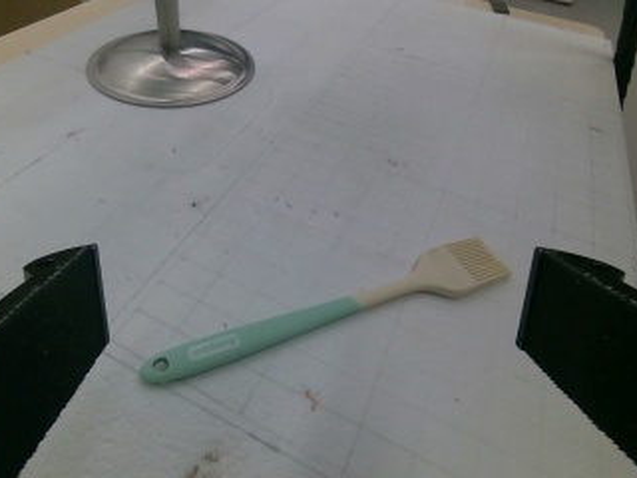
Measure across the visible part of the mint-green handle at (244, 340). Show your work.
True span ≈ 11.0 cm
Edges: (142, 374), (358, 303)
Span in pixels = √((358 − 142)² + (374 − 303)²) = 227 px
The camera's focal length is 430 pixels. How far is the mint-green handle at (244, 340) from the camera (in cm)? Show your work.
Depth = focal length × true span ÷ span in pixels = 430 × 11.0 ÷ 227 = 20.8 cm
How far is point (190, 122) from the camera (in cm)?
33.2
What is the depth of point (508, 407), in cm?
19.4
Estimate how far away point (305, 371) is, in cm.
20.0
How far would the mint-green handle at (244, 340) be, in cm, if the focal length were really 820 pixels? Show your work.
Depth = focal length × true span ÷ span in pixels = 820 × 11.0 ÷ 227 = 39.7 cm
